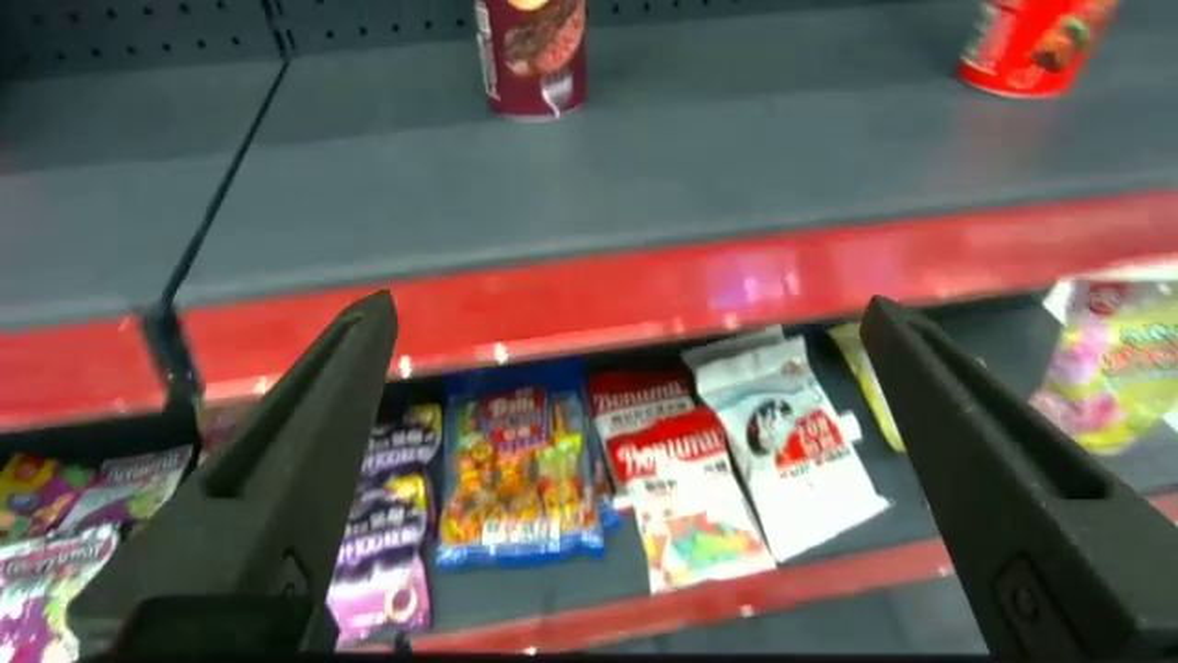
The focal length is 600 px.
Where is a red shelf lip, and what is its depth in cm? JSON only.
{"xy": [632, 297], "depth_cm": 26.9}
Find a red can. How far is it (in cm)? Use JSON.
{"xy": [1024, 58], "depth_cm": 35.3}
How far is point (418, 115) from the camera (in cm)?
37.2
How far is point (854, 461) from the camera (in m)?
0.62
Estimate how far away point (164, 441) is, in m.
0.69
